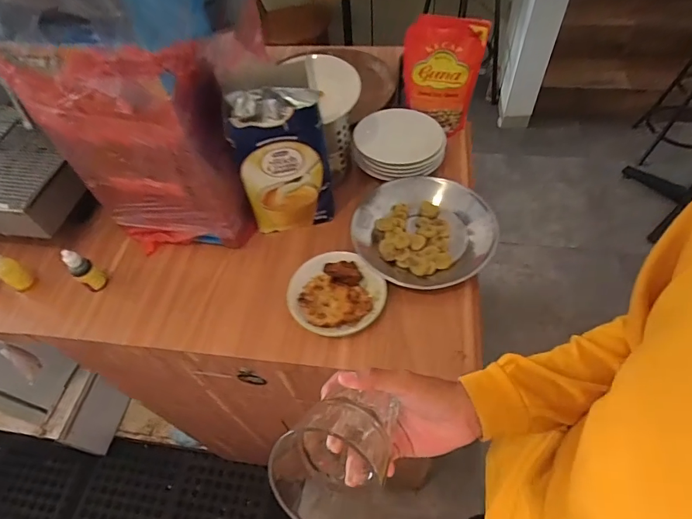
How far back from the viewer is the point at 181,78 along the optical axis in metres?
0.45

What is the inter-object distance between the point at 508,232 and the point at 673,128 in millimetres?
918

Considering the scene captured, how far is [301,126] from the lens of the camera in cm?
52.6

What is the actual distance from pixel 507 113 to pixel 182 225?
1.99m

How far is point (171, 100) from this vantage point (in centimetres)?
44.8

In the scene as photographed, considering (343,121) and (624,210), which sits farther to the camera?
(624,210)

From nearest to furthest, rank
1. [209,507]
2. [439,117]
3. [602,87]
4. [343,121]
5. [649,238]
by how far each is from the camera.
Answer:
[343,121]
[439,117]
[209,507]
[649,238]
[602,87]

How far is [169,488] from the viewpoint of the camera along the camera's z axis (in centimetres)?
136.1

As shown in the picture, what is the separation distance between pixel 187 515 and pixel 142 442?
0.957ft

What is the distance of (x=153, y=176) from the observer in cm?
56.1

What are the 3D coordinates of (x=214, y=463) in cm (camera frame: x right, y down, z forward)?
(-44.2, 68.5, 139.6)

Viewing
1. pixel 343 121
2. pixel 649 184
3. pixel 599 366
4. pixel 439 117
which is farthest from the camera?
pixel 649 184

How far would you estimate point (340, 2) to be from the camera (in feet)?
6.93

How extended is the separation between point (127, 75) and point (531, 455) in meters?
0.57

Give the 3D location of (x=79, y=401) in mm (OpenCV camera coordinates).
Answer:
(-817, 437, 1279)

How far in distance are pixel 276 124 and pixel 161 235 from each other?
0.932ft

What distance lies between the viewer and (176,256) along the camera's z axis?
2.134 feet

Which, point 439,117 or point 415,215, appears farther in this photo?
point 439,117

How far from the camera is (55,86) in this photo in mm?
459

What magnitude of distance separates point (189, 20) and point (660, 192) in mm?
2053

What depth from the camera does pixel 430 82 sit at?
71.2cm

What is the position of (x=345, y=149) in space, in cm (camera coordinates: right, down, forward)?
(0.0, -18.1, 68.9)

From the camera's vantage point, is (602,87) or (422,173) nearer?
(422,173)
